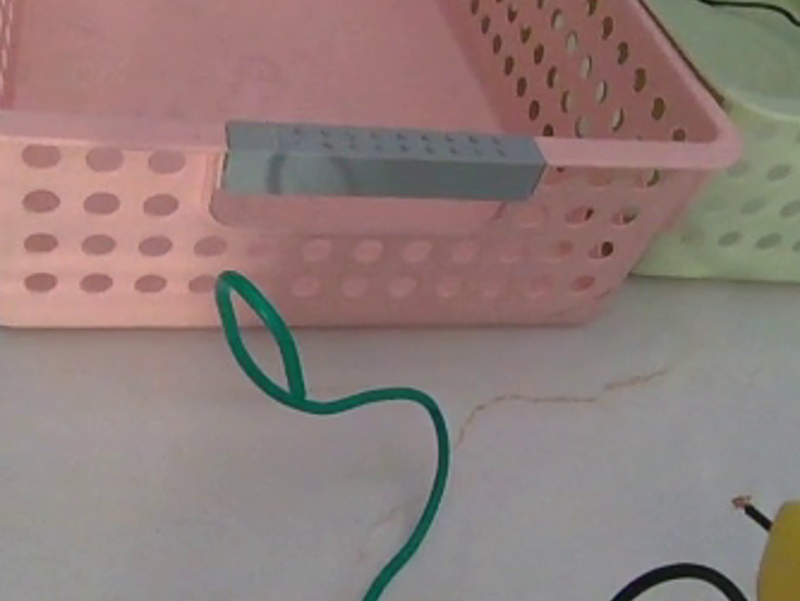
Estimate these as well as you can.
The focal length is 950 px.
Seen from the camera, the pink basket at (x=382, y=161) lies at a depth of 22.2 cm.
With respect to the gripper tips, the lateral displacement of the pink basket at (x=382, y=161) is 2.0 cm to the right.
